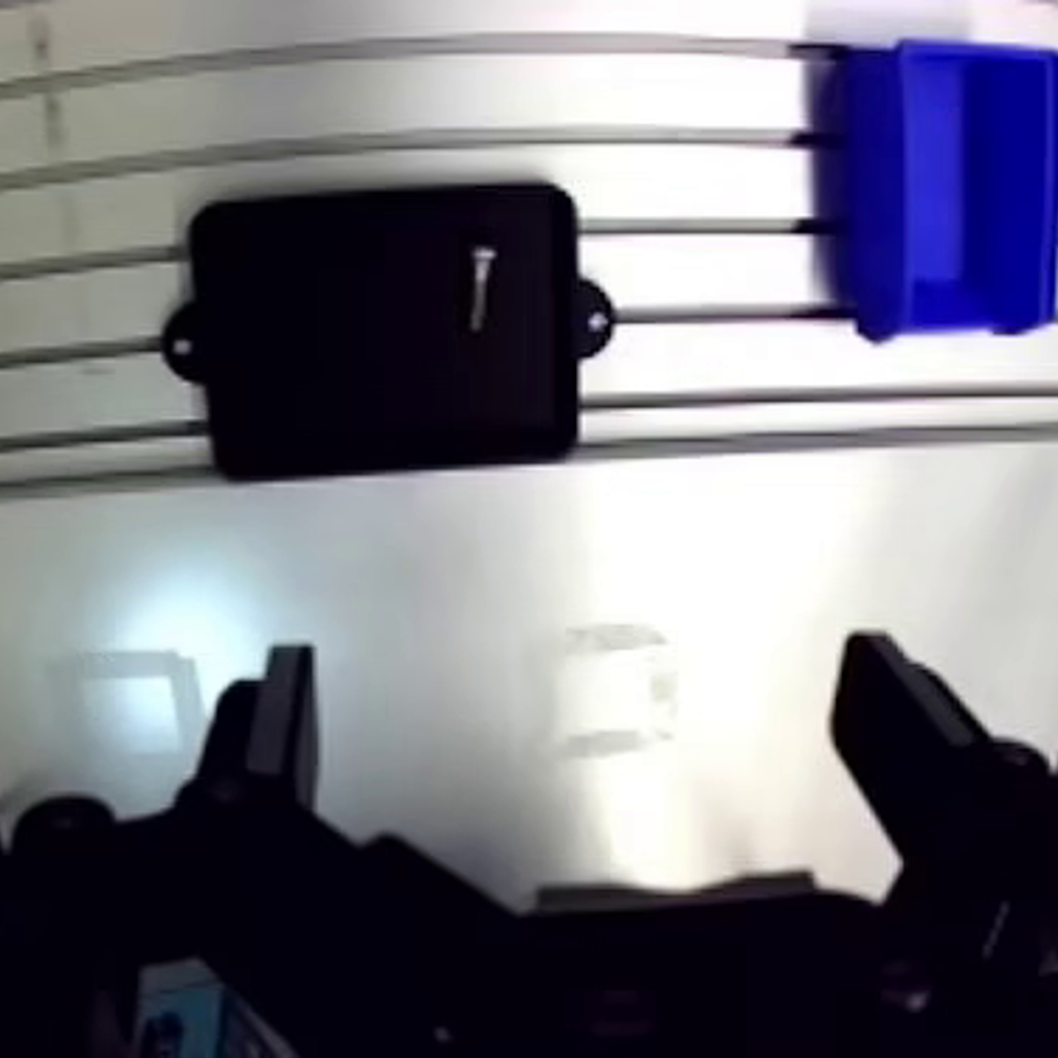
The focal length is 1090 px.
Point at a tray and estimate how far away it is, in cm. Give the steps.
Location: (327, 381)
Edges: (161, 345), (613, 314)
Size in pixels = sqrt((613 - 161)^2 + (345 - 314)^2) = 453 px
True size ≈ 24.3 cm
Depth = focal length * true size / size in pixels = 1090 * 24.3 / 453 = 58.5 cm
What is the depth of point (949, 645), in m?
0.664
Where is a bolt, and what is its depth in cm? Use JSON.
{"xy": [482, 277], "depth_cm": 55.1}
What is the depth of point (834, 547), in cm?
62.8
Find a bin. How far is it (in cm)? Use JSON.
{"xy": [946, 173], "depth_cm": 53.7}
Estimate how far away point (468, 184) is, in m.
0.536
